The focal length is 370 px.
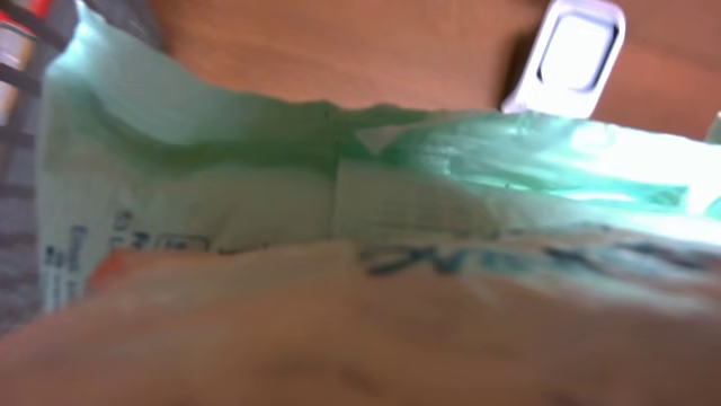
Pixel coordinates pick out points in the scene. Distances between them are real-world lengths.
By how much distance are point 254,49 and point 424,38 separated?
0.694 ft

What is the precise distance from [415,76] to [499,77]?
11.0cm

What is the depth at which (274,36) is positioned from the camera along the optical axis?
1.458ft

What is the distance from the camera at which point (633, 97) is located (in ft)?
1.583

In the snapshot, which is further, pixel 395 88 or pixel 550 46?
pixel 395 88

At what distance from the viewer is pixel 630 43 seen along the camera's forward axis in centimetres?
48.6

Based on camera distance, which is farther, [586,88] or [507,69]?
[507,69]

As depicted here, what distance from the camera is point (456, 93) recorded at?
18.16 inches

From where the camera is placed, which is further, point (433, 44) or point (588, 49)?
point (433, 44)

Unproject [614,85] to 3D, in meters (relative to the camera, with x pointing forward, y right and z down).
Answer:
(0.481, 0.335, -0.158)

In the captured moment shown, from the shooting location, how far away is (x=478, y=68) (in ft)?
1.528

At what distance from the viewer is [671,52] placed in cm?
48.8

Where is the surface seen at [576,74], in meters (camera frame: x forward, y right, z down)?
(0.402, 0.237, -0.143)

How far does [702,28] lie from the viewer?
477 mm

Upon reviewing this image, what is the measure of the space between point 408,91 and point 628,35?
0.311 meters

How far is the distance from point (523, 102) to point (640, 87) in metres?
0.205

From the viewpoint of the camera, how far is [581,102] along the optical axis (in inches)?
16.12

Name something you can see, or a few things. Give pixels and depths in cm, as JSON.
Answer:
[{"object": "scanner", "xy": [578, 53], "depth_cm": 39.5}]
